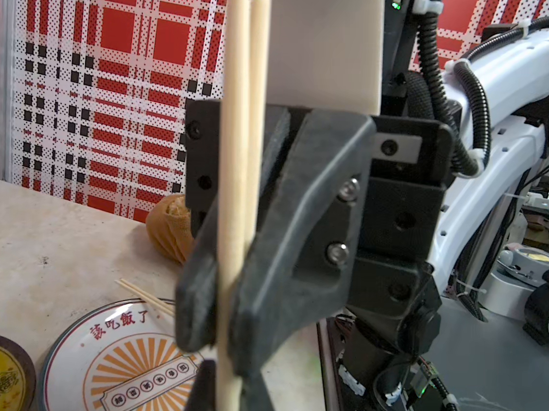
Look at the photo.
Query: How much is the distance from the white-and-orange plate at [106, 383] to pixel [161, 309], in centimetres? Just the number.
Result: 9.7
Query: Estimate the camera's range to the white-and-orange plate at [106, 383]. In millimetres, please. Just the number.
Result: 292
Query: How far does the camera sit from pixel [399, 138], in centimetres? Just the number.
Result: 12.4
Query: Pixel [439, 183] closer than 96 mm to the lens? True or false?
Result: False.
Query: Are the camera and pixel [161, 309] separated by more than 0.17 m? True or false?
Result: True.
